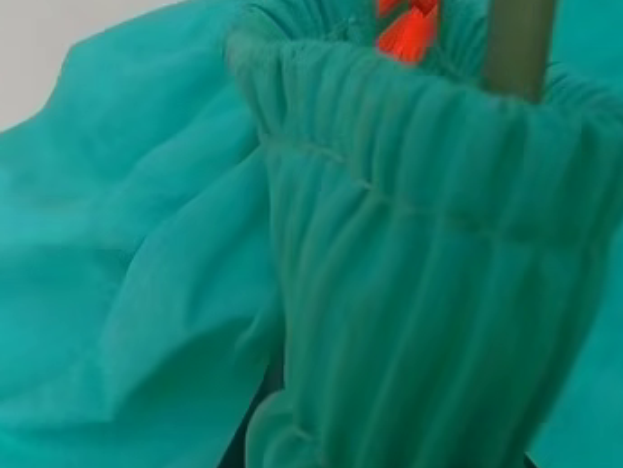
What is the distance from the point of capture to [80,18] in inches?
10.56

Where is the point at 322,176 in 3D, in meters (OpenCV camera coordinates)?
(0.001, -0.005, 0.062)

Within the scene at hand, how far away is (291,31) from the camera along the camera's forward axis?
0.086 m

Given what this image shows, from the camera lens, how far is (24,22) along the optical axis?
0.276 m

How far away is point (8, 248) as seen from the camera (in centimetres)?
15.1

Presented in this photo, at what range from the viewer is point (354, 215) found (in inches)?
2.32

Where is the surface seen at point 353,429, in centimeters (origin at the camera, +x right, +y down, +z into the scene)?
(0.3, 1.6, 5.8)

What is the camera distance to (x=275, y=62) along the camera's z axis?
68 mm

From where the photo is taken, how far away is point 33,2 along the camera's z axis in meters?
0.280

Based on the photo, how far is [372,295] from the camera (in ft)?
0.188

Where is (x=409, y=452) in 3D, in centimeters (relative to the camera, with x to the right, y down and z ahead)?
(0.8, 1.8, 5.7)

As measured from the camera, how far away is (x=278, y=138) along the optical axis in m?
0.067

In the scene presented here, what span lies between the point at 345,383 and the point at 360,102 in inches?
0.90
